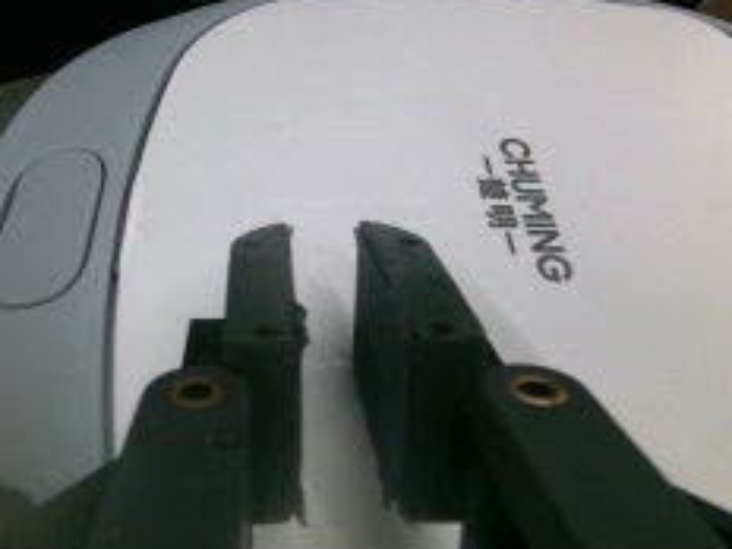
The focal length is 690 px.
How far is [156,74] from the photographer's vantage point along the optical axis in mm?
156

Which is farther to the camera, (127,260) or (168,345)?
(127,260)

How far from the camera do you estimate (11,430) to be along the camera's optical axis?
0.10 m

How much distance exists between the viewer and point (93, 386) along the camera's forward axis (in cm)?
10.7

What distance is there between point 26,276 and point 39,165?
30 millimetres

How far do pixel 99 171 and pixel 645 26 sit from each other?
14.8cm

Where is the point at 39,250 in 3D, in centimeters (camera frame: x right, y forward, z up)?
(-6.2, 12.2, 0.4)

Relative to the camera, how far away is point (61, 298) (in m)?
0.12

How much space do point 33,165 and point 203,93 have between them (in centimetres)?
4.2

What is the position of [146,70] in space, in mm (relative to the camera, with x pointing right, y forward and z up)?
(-53, 157, 49)

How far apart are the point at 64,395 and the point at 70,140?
6.3 centimetres

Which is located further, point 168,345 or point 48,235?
point 48,235

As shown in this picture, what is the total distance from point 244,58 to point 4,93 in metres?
1.46

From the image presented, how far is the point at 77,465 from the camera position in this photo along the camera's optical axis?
98 mm

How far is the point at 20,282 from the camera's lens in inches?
4.65

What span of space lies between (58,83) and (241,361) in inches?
4.58

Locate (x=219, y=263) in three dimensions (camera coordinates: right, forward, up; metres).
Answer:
(-0.024, 0.110, 0.002)

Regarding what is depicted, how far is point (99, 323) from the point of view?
4.46 inches

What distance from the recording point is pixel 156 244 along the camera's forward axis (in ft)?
0.40

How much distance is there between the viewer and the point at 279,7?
7.02 inches
